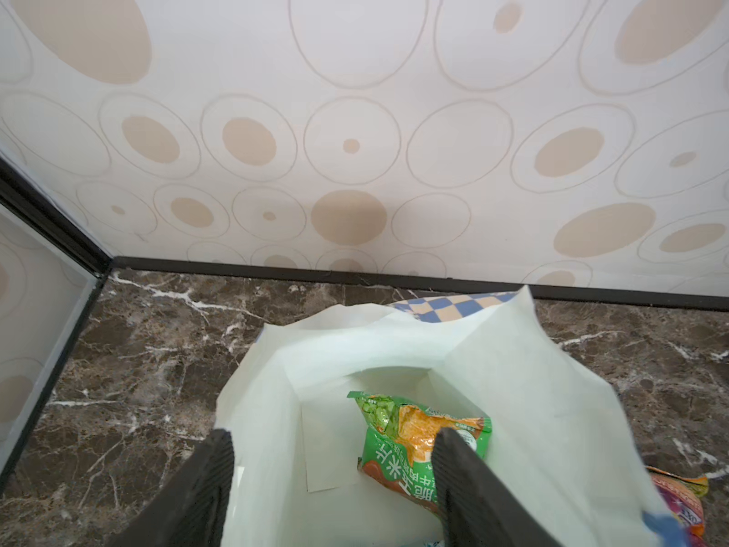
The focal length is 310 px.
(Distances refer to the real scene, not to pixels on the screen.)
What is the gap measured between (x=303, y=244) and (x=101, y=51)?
0.972ft

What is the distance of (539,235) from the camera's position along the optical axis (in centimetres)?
44.6

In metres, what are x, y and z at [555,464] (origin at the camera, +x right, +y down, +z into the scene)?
(0.113, 0.107, 0.198)

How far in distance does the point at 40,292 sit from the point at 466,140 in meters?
0.614

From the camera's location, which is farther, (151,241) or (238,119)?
(151,241)

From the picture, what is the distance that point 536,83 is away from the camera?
0.914 feet

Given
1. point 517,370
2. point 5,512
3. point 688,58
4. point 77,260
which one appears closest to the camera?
point 517,370

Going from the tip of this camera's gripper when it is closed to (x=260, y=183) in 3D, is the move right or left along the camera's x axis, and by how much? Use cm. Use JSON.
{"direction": "left", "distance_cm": 12.0}

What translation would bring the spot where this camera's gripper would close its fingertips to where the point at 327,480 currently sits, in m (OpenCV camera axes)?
(-0.034, 0.173, 0.256)

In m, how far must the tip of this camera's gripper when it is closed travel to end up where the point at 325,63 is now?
0.274

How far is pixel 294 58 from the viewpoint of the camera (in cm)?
25.5

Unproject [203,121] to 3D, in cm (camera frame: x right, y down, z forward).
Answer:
(-16.8, -14.8, 30.0)

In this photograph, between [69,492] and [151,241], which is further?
[151,241]

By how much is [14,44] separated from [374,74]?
317 millimetres

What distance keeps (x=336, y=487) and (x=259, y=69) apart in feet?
1.350

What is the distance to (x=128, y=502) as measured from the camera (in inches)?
12.78

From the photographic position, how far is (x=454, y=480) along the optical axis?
0.083 m

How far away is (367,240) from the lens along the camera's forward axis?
0.459m

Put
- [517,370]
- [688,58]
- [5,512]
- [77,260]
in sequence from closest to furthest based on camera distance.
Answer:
[517,370], [688,58], [5,512], [77,260]

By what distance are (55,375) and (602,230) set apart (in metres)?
0.776

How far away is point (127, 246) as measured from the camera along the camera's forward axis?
18.67 inches

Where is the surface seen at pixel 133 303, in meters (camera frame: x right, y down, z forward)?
(-0.359, 0.043, 0.438)

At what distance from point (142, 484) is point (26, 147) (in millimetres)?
398

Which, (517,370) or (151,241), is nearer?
(517,370)

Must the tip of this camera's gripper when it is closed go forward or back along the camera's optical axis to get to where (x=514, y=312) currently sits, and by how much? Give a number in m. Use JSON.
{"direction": "forward", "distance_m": 0.096}

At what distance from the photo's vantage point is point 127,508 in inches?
12.69

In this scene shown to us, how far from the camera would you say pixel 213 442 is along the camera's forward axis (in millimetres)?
81
